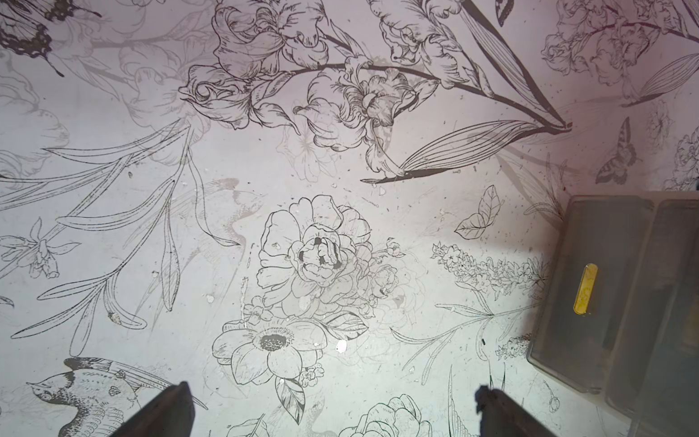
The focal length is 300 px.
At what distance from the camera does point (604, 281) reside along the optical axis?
305 millimetres

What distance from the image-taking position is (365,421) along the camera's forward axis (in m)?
0.301

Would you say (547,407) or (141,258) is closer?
(141,258)

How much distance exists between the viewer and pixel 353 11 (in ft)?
0.879

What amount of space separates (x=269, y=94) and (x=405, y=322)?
9.37 inches

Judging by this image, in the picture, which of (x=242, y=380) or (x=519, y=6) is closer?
(x=242, y=380)

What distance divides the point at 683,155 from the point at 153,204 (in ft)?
2.200

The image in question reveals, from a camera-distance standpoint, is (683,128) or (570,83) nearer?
(570,83)

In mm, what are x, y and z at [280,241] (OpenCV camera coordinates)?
(-60, 19, 258)

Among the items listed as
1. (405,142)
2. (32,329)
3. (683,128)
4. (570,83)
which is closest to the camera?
(32,329)

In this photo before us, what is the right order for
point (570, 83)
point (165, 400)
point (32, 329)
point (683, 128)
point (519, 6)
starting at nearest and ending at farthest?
point (165, 400)
point (32, 329)
point (519, 6)
point (570, 83)
point (683, 128)

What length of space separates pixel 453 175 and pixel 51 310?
352 mm

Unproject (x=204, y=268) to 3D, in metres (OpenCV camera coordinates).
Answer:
(-0.117, 0.038, 0.237)

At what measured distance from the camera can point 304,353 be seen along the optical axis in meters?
0.272

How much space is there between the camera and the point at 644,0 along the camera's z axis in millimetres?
402

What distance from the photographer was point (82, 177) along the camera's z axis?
0.205m

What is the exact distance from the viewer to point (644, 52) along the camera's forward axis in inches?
16.17

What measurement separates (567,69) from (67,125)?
47.9 cm

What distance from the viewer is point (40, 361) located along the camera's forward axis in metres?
0.201

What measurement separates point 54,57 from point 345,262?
0.821ft

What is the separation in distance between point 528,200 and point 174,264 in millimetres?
369

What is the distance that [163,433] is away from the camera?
7.6cm

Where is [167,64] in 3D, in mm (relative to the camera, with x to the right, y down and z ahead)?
(-133, -104, 220)
